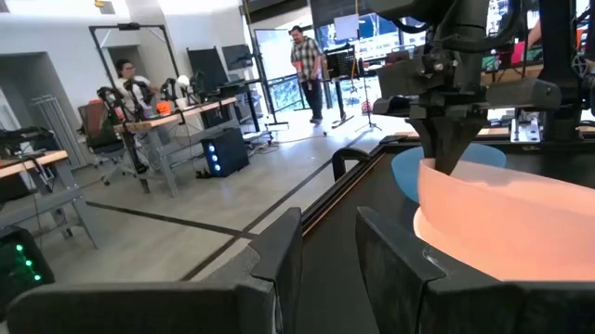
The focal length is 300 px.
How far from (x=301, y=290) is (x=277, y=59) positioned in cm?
500.3

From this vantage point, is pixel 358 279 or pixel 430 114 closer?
pixel 430 114

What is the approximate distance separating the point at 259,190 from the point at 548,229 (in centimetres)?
278.6

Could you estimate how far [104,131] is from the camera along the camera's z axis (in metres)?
3.636

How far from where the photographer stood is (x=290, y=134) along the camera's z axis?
15.686 ft

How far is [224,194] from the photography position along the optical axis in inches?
119.37

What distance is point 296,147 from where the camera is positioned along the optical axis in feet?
13.611

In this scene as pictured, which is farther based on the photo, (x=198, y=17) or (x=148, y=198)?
(x=198, y=17)

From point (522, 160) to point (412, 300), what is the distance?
684 millimetres

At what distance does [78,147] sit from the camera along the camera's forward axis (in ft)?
14.609

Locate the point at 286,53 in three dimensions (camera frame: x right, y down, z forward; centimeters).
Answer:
(-22.8, -195.3, 502.9)

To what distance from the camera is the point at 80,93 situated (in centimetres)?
431.2

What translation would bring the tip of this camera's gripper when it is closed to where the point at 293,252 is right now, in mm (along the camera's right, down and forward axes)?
(-12, 3, -31)

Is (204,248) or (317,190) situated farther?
(317,190)

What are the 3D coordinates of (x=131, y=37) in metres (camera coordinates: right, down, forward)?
(-2.369, -1.860, 4.185)

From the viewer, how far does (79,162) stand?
4.491m

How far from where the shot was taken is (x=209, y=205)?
9.249 feet

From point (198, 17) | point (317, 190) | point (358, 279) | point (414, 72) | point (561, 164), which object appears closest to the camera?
point (414, 72)

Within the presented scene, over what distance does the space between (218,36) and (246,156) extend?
2.191m

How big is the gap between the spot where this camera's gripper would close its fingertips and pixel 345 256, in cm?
34.6

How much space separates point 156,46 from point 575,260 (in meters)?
4.921

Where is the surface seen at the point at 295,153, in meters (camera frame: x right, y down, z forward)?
(-0.067, -0.210, 3.872)

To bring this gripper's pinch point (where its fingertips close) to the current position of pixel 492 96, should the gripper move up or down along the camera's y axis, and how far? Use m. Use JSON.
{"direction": "up", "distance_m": 0.086}

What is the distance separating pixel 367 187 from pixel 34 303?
62.3 centimetres

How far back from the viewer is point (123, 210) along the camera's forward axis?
318.9 cm

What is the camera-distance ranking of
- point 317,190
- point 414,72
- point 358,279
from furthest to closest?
point 317,190, point 358,279, point 414,72

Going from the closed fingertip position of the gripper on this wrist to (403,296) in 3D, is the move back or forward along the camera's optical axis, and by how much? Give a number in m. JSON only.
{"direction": "back", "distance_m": 0.044}
